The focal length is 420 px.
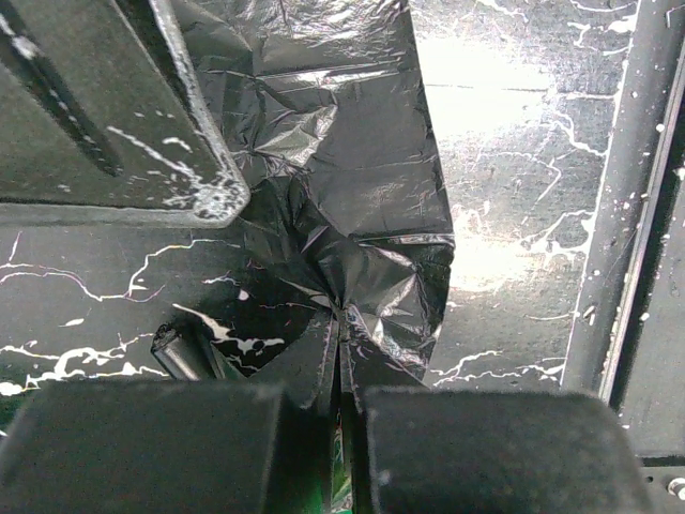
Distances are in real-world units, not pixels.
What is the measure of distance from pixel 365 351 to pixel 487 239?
0.155 metres

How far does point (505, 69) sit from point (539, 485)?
220 mm

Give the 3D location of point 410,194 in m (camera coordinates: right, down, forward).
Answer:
(0.033, -0.033, 0.210)

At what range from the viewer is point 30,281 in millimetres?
223

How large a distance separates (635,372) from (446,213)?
168mm

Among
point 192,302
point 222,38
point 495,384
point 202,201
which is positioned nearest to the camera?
point 202,201

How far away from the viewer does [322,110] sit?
0.196 m

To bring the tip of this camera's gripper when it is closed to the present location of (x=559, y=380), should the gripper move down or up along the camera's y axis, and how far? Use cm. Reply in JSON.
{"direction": "down", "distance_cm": 5.7}

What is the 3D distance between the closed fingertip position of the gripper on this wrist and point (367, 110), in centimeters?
10.5

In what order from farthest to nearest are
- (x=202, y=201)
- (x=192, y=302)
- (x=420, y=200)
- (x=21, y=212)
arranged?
(x=192, y=302), (x=420, y=200), (x=202, y=201), (x=21, y=212)

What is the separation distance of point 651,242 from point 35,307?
352mm

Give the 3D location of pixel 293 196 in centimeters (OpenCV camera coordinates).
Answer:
(-2.3, -3.0, 19.4)

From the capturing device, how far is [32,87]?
0.064 m

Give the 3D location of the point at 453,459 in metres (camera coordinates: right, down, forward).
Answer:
(0.010, 0.019, 0.039)

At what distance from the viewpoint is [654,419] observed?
1.28 inches

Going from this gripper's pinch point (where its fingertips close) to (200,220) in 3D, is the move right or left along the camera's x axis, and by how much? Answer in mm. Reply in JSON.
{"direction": "left", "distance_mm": 31}

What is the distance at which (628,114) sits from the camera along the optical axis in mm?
217

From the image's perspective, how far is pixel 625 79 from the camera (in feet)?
0.696

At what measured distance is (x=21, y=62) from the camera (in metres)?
0.062

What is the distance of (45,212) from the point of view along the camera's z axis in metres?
0.068

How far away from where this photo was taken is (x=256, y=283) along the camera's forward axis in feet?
0.760

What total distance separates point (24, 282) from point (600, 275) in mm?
325

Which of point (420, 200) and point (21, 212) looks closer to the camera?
point (21, 212)

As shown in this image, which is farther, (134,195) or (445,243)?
(445,243)

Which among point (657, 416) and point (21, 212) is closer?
point (657, 416)

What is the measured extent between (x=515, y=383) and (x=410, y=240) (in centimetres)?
12.6

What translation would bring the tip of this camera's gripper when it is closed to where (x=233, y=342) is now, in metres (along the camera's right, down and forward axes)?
(-0.062, 0.028, 0.092)
